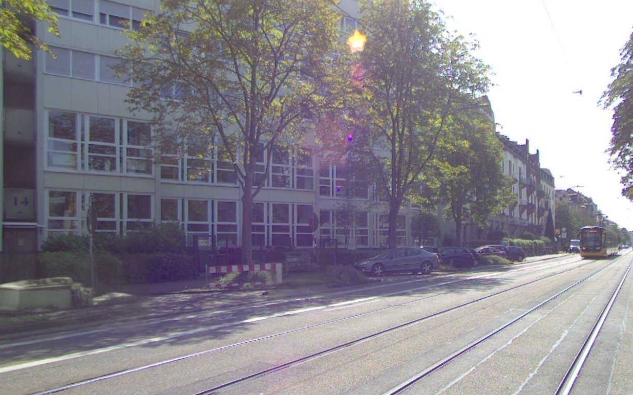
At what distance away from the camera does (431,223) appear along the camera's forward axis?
47218mm

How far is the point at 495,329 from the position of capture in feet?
26.4

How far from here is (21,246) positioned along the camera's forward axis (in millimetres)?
24624

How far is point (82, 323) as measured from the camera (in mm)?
9390

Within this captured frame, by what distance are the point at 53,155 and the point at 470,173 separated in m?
28.1

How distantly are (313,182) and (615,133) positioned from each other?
19.1 metres

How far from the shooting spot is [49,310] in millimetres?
10746

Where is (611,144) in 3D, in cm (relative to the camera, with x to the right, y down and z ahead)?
(2171, -375, 3717)

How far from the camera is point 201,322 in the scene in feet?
29.6

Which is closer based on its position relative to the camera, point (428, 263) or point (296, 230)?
point (428, 263)

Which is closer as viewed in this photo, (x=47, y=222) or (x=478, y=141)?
(x=47, y=222)

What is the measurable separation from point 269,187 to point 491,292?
67.5 ft

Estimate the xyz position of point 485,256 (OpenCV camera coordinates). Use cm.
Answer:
(1373, 459, 4060)

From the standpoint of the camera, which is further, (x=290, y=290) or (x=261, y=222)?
(x=261, y=222)

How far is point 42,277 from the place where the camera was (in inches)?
412

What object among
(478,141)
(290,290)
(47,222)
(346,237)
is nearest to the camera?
(290,290)

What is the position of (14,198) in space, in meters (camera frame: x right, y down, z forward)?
(-14.55, 0.10, 24.65)

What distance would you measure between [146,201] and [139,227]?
3.40 metres

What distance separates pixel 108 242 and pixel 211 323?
15.7 metres

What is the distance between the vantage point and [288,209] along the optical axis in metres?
33.3

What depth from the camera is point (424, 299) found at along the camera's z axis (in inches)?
488

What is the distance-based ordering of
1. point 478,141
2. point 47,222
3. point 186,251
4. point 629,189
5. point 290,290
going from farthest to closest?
point 629,189 → point 478,141 → point 47,222 → point 186,251 → point 290,290

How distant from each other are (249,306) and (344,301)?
7.67 feet
